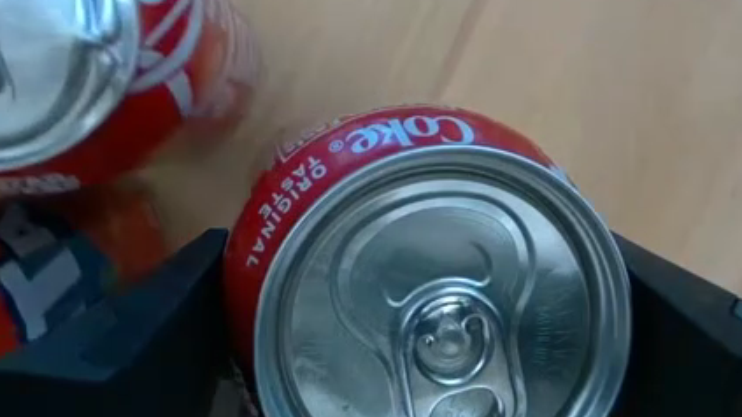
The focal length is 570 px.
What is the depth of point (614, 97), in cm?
36.9
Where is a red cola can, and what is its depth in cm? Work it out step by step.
Location: (427, 279)
Endpoints: (225, 284), (627, 284)
Apparent size = 627 - 225 = 402 px
True size ~ 5.7 cm
Depth = focal length * true size / apparent size = 570 * 5.7 / 402 = 8.1 cm
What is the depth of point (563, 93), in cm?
36.9
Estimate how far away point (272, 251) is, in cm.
8.0
